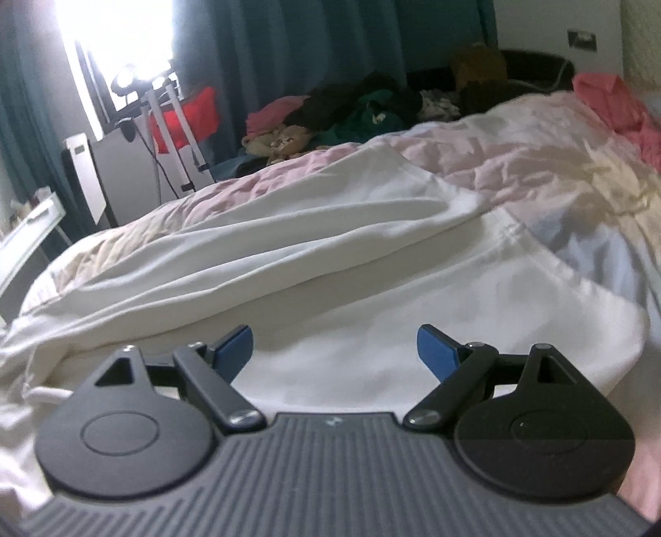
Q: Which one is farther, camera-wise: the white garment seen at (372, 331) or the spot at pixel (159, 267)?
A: the spot at pixel (159, 267)
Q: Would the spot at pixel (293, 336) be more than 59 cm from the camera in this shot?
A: nope
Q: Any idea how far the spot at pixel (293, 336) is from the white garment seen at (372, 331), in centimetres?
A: 7.4 cm
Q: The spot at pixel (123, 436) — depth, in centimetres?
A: 4.2 cm
